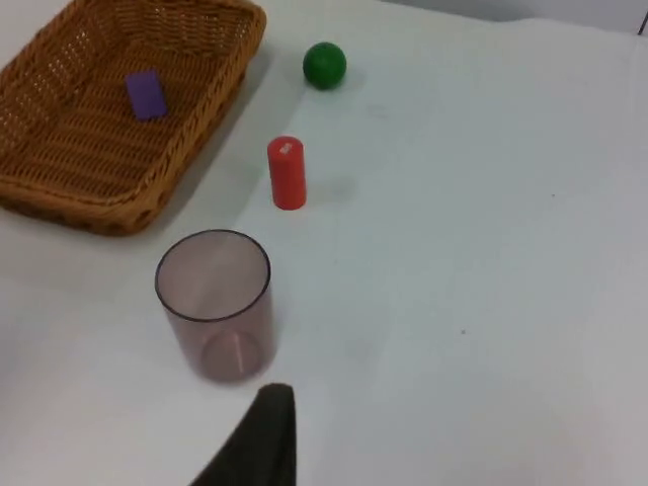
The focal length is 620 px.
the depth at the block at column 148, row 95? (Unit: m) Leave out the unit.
0.580
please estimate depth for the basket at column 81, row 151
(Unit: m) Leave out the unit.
0.568
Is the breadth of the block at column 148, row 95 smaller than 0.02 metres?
no
